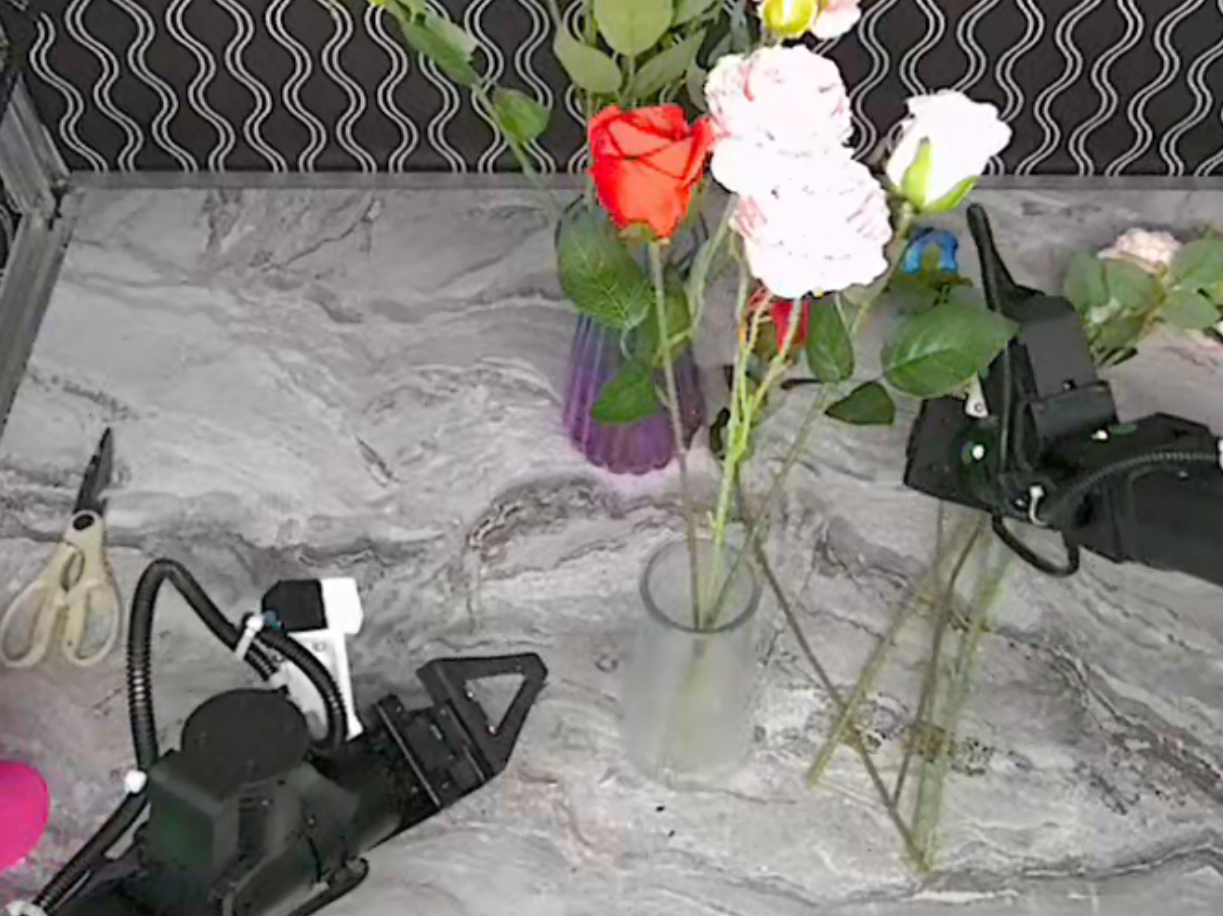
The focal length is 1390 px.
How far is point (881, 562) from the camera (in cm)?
99.3
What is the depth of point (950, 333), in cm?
66.9
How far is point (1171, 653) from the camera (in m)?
0.947
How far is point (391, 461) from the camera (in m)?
1.047
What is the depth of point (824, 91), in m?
0.634
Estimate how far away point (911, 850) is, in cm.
86.1
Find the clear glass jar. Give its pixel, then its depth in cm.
(696, 643), 81.5 cm
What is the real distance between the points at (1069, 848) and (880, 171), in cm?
46.8
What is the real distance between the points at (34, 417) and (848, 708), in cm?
64.9
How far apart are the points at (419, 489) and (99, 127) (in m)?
0.464
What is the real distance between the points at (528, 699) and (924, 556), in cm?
35.5
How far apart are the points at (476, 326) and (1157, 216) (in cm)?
59.4
